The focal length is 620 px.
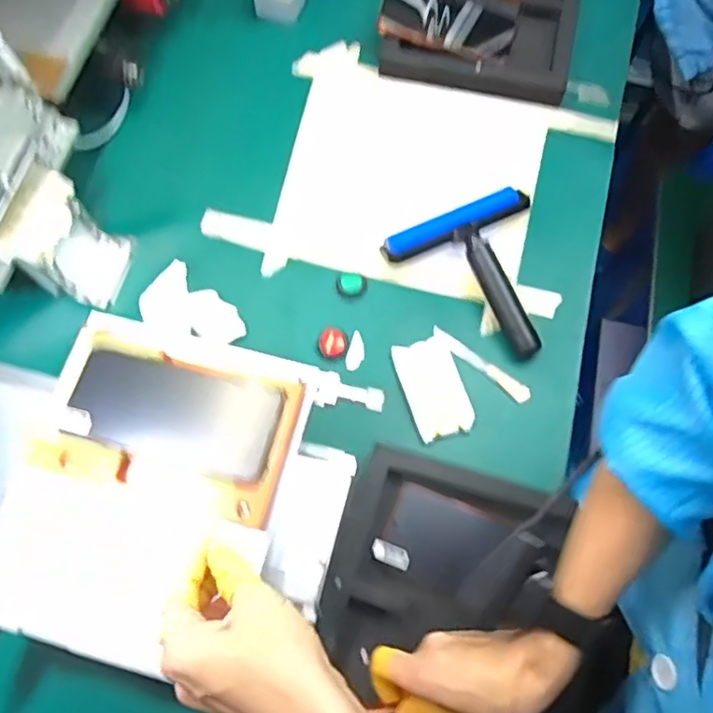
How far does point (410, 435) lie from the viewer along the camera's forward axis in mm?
578

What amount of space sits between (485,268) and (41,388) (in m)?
0.416

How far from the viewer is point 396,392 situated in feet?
1.960

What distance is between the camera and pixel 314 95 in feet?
2.365

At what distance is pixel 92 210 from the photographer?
2.165 feet

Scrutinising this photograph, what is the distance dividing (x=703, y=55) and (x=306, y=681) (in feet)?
2.951

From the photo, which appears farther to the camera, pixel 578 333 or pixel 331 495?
pixel 578 333

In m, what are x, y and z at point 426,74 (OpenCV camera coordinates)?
(0.080, -0.321, 0.702)

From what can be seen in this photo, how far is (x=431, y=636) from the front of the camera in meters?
0.423

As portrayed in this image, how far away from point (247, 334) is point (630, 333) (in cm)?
87.6

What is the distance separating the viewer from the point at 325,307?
0.632 meters

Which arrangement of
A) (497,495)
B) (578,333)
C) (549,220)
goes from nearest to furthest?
1. (497,495)
2. (578,333)
3. (549,220)

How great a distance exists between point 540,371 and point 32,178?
19.69 inches

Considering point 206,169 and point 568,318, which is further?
point 206,169

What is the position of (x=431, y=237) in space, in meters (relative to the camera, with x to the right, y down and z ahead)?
(0.076, -0.120, 0.622)

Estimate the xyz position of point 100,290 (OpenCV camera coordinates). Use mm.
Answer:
(-259, -67, 635)

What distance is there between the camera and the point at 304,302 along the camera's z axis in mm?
632

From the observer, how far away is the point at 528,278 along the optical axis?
25.32 inches

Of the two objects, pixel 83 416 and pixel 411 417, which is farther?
pixel 411 417

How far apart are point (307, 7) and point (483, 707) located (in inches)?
29.97

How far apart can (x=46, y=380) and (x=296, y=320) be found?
23.1cm

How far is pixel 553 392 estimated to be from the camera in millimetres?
597

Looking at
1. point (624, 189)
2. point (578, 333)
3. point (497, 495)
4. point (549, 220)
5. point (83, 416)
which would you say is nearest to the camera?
point (83, 416)
